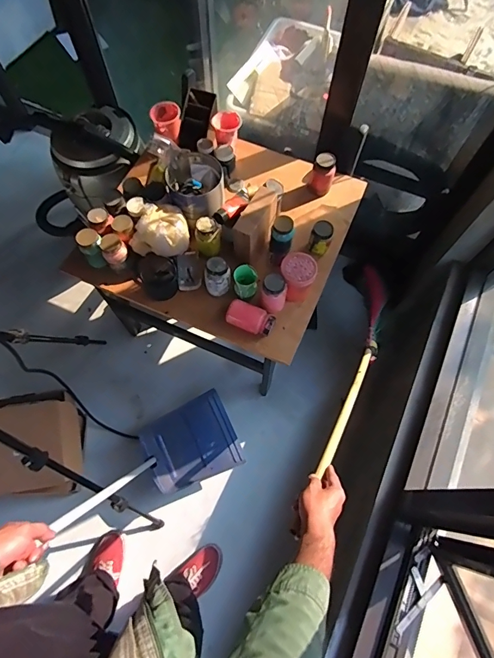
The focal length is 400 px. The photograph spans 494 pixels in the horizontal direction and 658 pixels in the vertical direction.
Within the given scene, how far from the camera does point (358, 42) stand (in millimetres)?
1056

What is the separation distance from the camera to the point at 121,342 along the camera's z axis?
1619 mm

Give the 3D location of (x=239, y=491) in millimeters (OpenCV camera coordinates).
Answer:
(-26, 571, 1390)

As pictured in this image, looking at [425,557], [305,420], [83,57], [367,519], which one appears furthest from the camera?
[83,57]

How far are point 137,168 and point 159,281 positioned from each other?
16.98 inches

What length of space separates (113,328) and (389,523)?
122.9cm

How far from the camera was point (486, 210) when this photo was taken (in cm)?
105.9

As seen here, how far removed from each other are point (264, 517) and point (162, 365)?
676 mm

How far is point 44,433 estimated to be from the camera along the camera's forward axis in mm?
1189

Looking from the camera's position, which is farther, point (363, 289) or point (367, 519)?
point (363, 289)

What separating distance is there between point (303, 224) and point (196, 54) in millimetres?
875

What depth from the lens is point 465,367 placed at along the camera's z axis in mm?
1060

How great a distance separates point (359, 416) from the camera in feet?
4.73

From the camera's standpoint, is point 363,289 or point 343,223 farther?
point 363,289

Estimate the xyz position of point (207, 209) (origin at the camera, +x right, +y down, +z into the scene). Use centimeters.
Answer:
(-10.4, -31.5, 104.9)

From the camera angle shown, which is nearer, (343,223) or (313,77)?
(343,223)

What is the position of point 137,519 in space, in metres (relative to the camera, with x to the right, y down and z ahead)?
(-0.377, 0.656, 1.365)

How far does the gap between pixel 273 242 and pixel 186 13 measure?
0.92 metres

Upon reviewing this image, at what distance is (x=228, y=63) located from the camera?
1.34 m

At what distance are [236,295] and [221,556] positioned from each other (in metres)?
0.87

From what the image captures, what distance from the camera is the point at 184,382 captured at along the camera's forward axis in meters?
1.55

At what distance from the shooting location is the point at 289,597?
500 mm

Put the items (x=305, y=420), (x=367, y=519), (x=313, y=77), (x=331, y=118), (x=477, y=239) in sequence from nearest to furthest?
(x=367, y=519) → (x=477, y=239) → (x=331, y=118) → (x=305, y=420) → (x=313, y=77)
